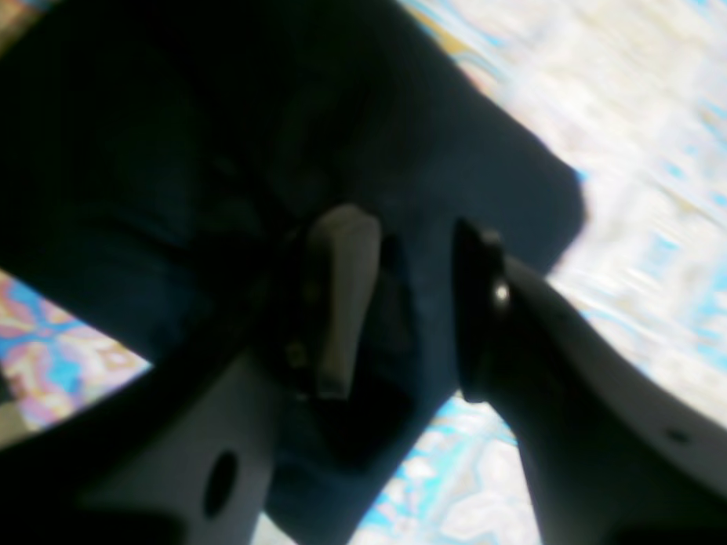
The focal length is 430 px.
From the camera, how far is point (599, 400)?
0.187 feet

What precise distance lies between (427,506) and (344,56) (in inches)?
9.59

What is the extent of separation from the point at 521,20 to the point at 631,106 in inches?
3.19

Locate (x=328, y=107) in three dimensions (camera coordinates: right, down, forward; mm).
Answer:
(-14, -71, 187)

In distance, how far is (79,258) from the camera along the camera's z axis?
19.9 centimetres

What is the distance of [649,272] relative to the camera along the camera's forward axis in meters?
0.25

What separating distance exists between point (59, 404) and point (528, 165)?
10.42 inches

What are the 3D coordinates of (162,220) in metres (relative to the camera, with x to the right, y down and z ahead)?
(-0.090, -0.023, 0.202)

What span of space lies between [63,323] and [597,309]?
11.11 inches

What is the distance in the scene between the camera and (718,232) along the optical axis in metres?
0.26

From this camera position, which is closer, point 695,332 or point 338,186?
point 338,186

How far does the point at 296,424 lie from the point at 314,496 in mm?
44

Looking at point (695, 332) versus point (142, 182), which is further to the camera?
point (695, 332)

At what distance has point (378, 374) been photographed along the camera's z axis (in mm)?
233

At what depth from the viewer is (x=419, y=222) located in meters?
0.22

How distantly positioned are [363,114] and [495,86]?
81 mm

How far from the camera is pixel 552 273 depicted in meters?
0.24

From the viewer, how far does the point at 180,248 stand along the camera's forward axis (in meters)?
0.20

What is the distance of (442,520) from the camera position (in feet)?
0.83

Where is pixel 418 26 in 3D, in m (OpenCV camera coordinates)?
(0.028, -0.122, 0.211)
